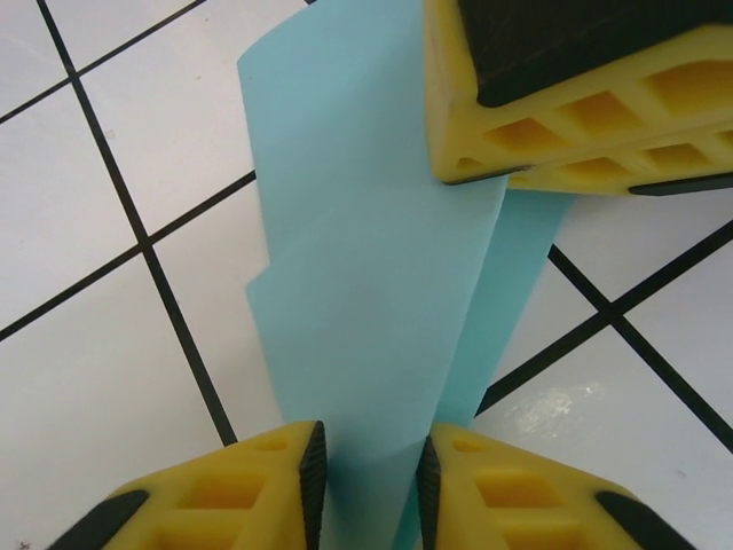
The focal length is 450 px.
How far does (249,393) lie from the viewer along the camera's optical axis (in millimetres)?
124

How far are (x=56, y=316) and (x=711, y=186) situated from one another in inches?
6.96

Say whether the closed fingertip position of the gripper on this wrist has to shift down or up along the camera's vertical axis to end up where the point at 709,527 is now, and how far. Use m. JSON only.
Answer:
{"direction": "down", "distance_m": 0.017}

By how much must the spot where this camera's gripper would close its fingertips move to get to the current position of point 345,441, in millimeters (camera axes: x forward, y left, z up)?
(18, 6, -6)

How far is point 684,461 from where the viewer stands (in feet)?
0.322

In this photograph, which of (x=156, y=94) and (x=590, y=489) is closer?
(x=590, y=489)

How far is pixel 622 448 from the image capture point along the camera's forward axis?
0.333ft

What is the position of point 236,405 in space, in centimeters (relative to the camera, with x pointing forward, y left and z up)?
(12.3, 3.5, -3.5)

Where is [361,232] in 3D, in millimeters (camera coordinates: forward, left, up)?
(126, 1, 13)

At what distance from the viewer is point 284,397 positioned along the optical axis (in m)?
0.121

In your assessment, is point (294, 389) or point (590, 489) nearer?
point (590, 489)

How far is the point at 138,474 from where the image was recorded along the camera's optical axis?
12.1 centimetres

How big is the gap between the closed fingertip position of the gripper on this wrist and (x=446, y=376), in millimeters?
26

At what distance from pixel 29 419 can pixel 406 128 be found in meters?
0.142

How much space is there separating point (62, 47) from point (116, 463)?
18.7cm

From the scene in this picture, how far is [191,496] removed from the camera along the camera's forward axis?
6.8 cm

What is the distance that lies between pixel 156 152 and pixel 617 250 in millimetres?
156

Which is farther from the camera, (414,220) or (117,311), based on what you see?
(117,311)

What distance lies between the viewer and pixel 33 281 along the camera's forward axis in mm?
154

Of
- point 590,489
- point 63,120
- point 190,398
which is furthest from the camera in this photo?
point 63,120

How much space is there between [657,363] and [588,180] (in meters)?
0.052

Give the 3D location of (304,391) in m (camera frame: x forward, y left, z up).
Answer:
(0.119, 0.016, -0.030)

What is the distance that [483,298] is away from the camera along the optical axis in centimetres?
12.0

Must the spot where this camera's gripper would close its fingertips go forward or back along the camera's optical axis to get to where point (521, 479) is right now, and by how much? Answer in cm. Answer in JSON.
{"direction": "back", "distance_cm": 2.2}

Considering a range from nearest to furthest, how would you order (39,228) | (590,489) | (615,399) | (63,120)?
1. (590,489)
2. (615,399)
3. (39,228)
4. (63,120)

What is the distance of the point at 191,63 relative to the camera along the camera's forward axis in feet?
0.594

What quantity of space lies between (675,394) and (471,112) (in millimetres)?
86
